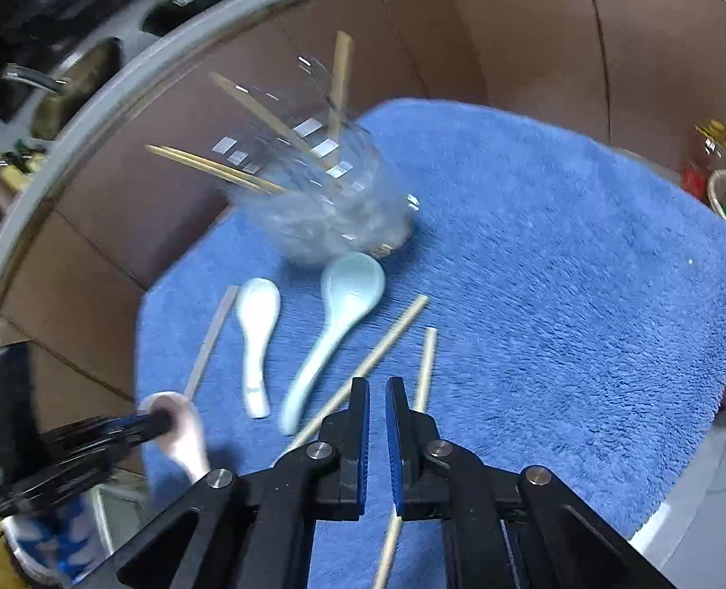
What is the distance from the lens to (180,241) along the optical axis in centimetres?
56.3

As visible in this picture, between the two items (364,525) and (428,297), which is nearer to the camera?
(364,525)

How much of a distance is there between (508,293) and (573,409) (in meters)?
0.093

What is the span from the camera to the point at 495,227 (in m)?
0.247

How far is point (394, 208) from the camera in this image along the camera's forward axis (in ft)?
0.817

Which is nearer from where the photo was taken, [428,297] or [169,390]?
[428,297]

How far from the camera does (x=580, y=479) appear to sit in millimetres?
122

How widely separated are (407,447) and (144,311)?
1.768 ft

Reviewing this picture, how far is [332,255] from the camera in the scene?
0.277 metres

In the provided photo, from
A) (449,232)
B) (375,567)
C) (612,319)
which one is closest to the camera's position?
(375,567)

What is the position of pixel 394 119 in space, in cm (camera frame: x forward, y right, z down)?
(44.9, 4.8, -27.6)

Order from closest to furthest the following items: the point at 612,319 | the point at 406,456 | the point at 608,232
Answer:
1. the point at 406,456
2. the point at 612,319
3. the point at 608,232

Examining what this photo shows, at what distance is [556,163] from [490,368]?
0.727ft

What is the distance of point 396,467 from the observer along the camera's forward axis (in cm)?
7.4

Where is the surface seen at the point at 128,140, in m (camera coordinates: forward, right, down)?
(0.409, -0.422, -0.281)

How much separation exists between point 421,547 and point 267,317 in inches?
9.05

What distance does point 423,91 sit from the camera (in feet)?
2.517

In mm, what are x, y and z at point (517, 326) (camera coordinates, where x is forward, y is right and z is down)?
(193, 102, 20)

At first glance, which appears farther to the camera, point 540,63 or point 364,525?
point 540,63

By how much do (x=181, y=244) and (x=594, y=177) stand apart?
67.5 centimetres

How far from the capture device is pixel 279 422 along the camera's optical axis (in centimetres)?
22.8

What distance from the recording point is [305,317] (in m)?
0.280

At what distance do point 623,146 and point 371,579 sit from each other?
3.754 ft
